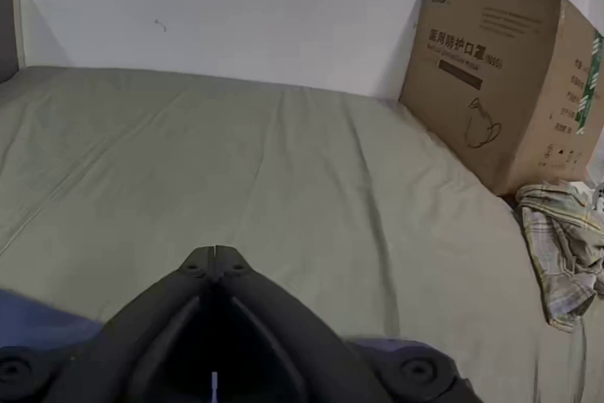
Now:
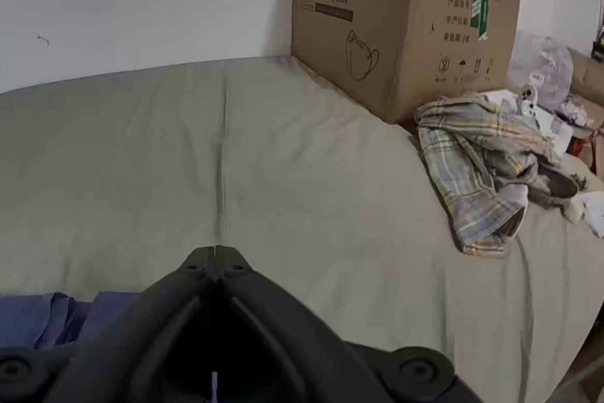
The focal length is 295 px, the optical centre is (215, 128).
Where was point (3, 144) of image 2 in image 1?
[115, 130]
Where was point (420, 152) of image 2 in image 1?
[522, 229]
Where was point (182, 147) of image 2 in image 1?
[330, 183]
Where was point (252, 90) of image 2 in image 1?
[377, 134]
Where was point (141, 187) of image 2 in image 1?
[301, 221]
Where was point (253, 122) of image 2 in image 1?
[388, 171]
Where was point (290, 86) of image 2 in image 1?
[409, 137]
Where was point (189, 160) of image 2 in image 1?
[341, 200]
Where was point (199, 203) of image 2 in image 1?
[362, 250]
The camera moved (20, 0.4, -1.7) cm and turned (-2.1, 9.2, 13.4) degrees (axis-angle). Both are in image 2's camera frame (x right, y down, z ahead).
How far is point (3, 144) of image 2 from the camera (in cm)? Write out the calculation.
Match in image 1: (115, 130)
Lens distortion: too large to triangulate
Estimated depth ≈ 58.1 cm
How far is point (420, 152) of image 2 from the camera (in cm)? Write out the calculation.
Match in image 1: (522, 229)
Lens distortion: too large to triangulate
Estimated depth ≈ 48.6 cm
